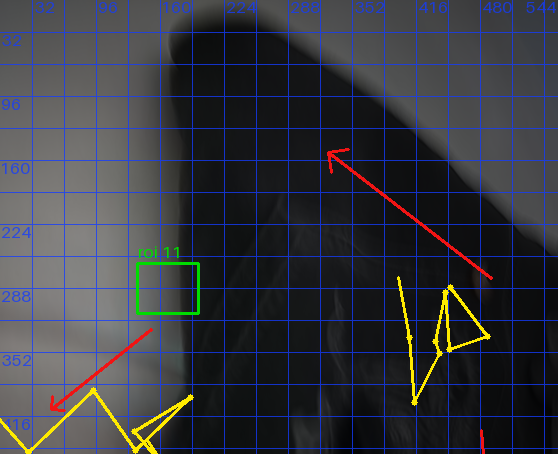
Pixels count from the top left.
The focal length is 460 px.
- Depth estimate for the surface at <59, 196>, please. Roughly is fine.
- About 127 mm
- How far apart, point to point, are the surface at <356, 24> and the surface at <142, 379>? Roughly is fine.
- About 283 mm
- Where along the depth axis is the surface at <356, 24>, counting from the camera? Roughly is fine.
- About 309 mm
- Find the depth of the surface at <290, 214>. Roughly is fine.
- About 129 mm
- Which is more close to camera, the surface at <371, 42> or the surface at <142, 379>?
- The surface at <142, 379>
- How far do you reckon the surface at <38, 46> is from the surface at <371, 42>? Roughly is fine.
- About 237 mm
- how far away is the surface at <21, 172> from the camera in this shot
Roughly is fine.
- About 122 mm
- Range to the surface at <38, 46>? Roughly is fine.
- About 141 mm
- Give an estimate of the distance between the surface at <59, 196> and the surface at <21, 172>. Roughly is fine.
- About 14 mm
